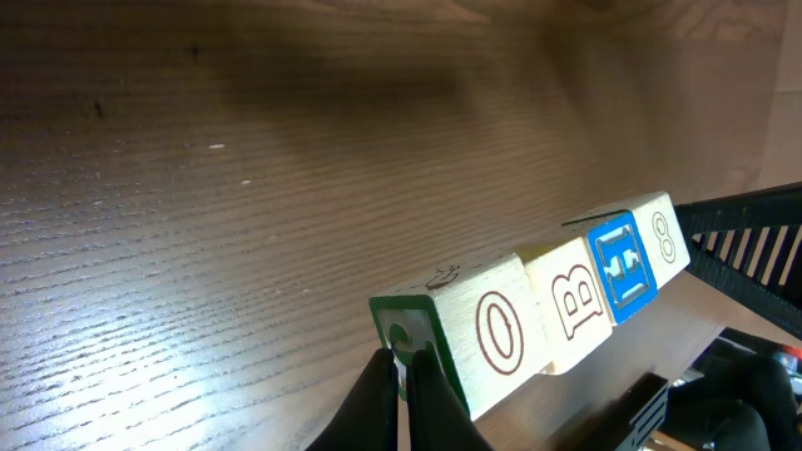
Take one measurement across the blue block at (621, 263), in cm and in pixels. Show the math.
True size ≈ 2.9 cm
Endpoints: (608, 220), (637, 311)
Size in the image = sqrt((637 - 608)^2 + (311 - 220)^2) = 96 px
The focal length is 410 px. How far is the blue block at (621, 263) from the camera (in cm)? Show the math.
Distance from the camera = focal length * true size / size in the image = 410 * 2.9 / 96 = 12.4 cm
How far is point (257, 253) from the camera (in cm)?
17.9
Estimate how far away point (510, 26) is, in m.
0.25
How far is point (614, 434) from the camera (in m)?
0.43
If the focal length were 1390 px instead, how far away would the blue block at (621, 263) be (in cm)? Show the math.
Distance from the camera = focal length * true size / size in the image = 1390 * 2.9 / 96 = 42.0 cm
